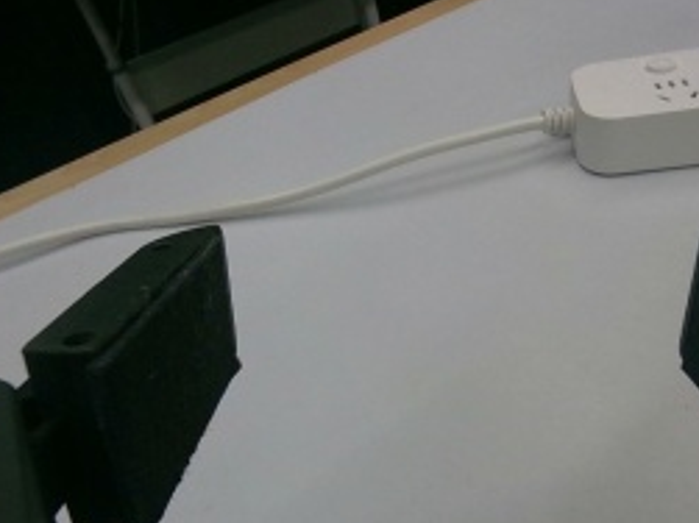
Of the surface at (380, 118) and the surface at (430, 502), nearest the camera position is the surface at (430, 502).
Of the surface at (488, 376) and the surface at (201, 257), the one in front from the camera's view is the surface at (201, 257).
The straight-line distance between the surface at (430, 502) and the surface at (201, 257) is 0.120 meters.
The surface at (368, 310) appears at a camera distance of 0.258 meters.
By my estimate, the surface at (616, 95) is 0.285 meters from the camera.
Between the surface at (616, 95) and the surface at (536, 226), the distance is 0.080 meters.
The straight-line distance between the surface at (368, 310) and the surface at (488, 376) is 0.065 meters.
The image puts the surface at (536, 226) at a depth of 0.273 meters.
